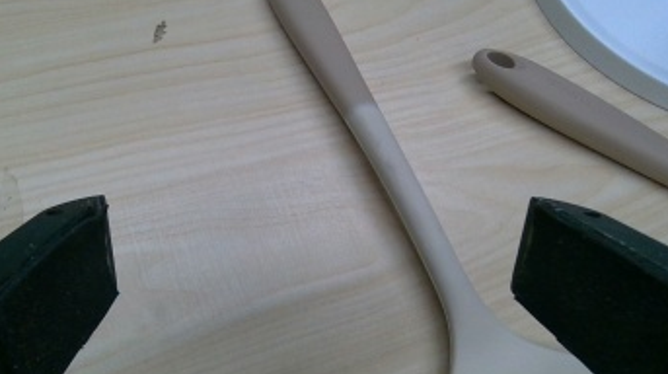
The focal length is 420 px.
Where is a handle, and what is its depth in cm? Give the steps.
Pixel: (532, 88)
Opposite edges: (577, 142), (600, 100)
Size in the image = sqrt((600 - 577)**2 + (142 - 100)**2) = 48 px
True size ~ 2.1 cm
Distance = focal length * true size / size in the image = 420 * 2.1 / 48 = 18.4 cm
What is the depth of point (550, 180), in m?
0.196
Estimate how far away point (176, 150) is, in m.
0.195
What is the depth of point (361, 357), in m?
0.162
